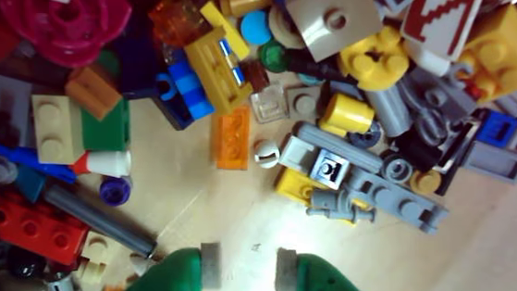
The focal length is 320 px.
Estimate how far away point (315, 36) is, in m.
0.079
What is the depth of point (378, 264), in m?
0.114
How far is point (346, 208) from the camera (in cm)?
10.0
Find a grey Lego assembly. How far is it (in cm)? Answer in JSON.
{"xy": [367, 187], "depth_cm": 10.3}
